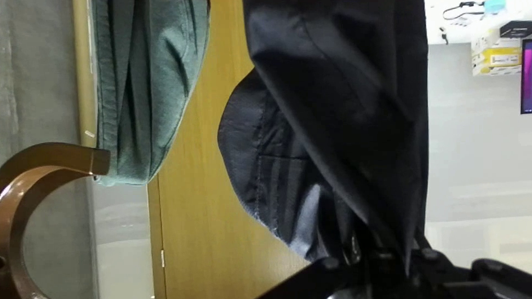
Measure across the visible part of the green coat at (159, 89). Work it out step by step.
Real span ≈ 9.4 cm
Endpoints: (97, 89), (193, 89)
Apparent span = 193 - 97 = 96 px
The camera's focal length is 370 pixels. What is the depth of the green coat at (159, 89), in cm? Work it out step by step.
Distance = focal length * real span / apparent span = 370 * 9.4 / 96 = 36.2 cm
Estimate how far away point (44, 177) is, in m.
0.294
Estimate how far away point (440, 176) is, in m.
2.246
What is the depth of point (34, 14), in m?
1.822
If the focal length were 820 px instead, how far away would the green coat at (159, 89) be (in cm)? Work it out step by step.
Distance = focal length * real span / apparent span = 820 * 9.4 / 96 = 80.3 cm
